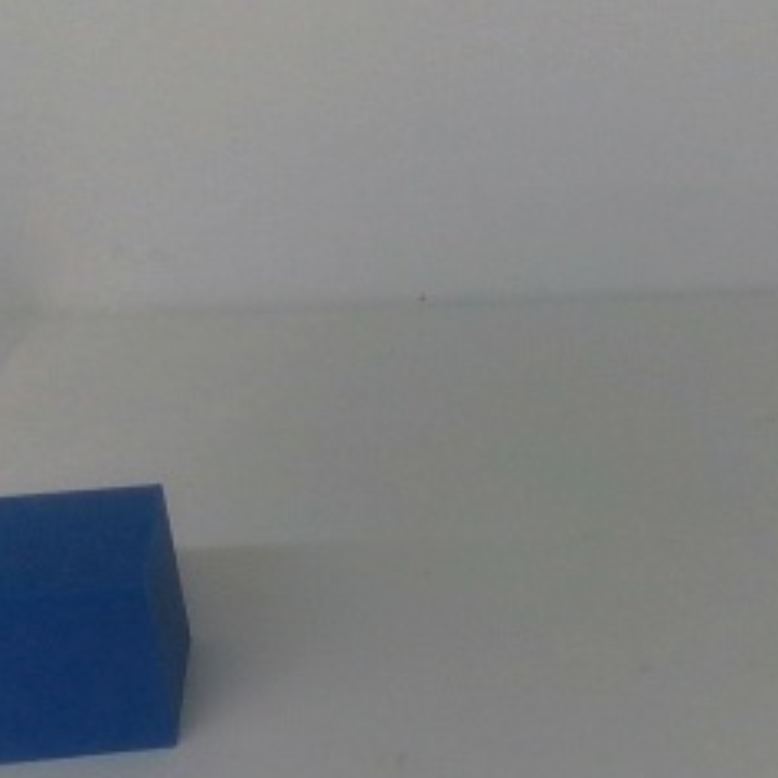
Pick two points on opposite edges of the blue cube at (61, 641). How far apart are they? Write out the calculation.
True size ≈ 6.9 cm
Edge pixels: (47, 495), (72, 755)
Apparent size = √((72 - 47)² + (755 - 495)²) = 261 px
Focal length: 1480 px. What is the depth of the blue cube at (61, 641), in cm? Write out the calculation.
Distance = focal length × true size / apparent size = 1480 × 6.9 / 261 = 39.1 cm
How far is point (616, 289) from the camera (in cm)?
62.8
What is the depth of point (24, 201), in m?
0.611
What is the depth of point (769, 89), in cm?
58.5
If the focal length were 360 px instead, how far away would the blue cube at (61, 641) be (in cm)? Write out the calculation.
Distance = focal length × true size / apparent size = 360 × 6.9 / 261 = 9.5 cm
